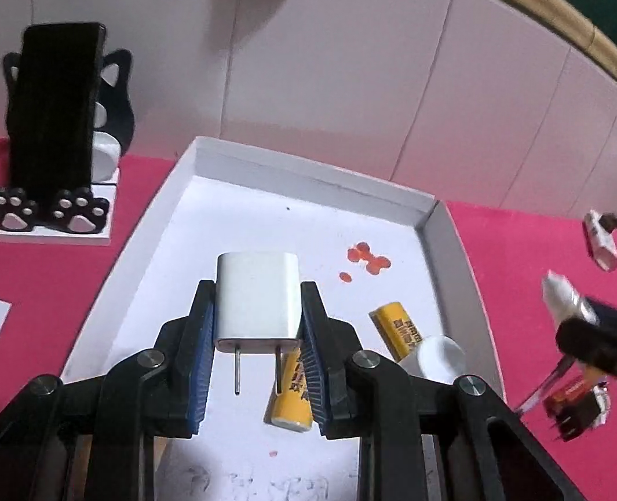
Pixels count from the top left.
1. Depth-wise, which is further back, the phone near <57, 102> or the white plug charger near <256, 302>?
The phone
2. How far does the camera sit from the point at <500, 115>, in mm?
Approx. 352 millimeters
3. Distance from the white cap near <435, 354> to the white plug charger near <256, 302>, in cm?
Approx. 12.1 centimeters
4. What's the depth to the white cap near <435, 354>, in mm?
Approx. 179 millimeters
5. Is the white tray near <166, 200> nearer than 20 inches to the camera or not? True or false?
True
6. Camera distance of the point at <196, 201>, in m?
Approx. 0.299 meters
